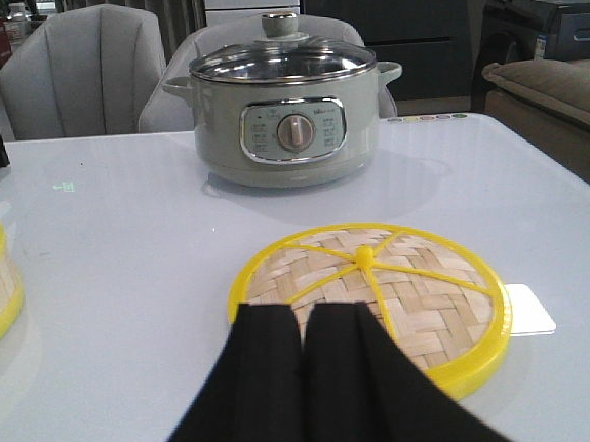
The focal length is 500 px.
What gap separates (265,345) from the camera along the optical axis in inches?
3.81

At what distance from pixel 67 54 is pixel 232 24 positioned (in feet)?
2.176

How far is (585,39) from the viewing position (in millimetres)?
1658

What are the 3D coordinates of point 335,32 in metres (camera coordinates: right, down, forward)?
(0.078, -0.370, 0.982)

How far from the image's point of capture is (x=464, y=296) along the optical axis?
0.378 meters

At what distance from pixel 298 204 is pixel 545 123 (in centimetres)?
106.2

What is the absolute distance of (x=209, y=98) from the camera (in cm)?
57.9

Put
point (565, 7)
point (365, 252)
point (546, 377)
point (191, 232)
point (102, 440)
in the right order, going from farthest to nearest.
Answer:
point (565, 7), point (191, 232), point (365, 252), point (546, 377), point (102, 440)

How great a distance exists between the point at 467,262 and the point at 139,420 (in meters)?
0.279

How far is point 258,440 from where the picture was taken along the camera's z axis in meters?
0.073

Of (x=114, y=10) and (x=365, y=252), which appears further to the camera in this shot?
(x=114, y=10)

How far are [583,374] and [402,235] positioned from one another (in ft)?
0.585

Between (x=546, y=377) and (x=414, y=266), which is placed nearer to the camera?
(x=546, y=377)

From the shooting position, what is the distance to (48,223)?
0.580 m

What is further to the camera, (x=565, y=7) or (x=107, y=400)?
(x=565, y=7)

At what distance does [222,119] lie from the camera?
1.896ft

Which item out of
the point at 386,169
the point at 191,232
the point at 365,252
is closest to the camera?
the point at 365,252

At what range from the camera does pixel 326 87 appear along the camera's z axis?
556 millimetres

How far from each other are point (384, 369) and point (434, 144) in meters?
0.710

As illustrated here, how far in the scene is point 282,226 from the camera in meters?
0.545

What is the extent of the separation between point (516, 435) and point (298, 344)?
0.850 ft

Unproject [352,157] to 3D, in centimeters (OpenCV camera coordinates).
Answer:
(6.9, -7.6, 60.4)

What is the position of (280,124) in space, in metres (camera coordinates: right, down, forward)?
(-0.016, -0.106, 0.552)
